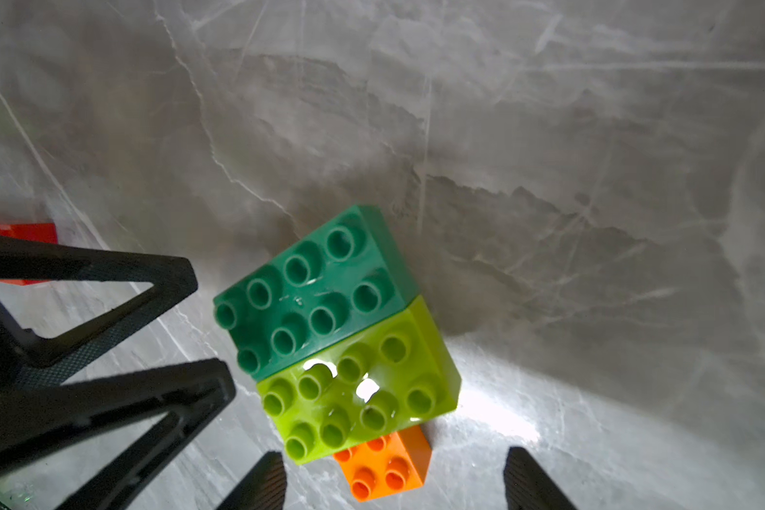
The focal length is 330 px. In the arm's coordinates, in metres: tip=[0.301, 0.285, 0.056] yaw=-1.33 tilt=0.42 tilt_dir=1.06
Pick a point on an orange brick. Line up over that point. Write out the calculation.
Orange brick: pixel (386, 464)
Where the gripper would land: (422, 390)
Gap right in the picture ≈ -0.009 m
Gap up in the picture ≈ -0.020 m
Picture right, in the arm's axes = (cos(yaw), sin(yaw)) = (cos(-1.33), sin(-1.33)) = (0.238, -0.971)
Picture up, in the arm's axes = (-sin(yaw), cos(yaw)) = (0.971, 0.238)
Move = gap right · picture right + gap up · picture up = -0.009 · (0.238, -0.971) + (-0.020) · (0.971, 0.238) = (-0.022, 0.004) m
New position = tip + move = (0.301, 0.285) + (-0.022, 0.004) = (0.279, 0.289) m
Length of the move = √((-0.022)² + 0.004²) = 0.022 m
Lined up before moving (within 0.02 m)? 0.022 ≥ 0.02, so no
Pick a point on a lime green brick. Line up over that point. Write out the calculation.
Lime green brick: pixel (376, 383)
Where the gripper would land: (422, 390)
Gap right in the picture ≈ -0.006 m
Gap up in the picture ≈ 0.021 m
Picture right, in the arm's axes = (cos(yaw), sin(yaw)) = (cos(-1.33), sin(-1.33)) = (0.238, -0.971)
Picture up, in the arm's axes = (-sin(yaw), cos(yaw)) = (0.971, 0.238)
Move = gap right · picture right + gap up · picture up = -0.006 · (0.238, -0.971) + 0.021 · (0.971, 0.238) = (0.019, 0.011) m
New position = tip + move = (0.301, 0.285) + (0.019, 0.011) = (0.320, 0.296) m
Length of the move = √(0.019² + 0.011²) = 0.022 m
Lined up before moving (within 0.02 m)? 0.022 ≥ 0.02, so no
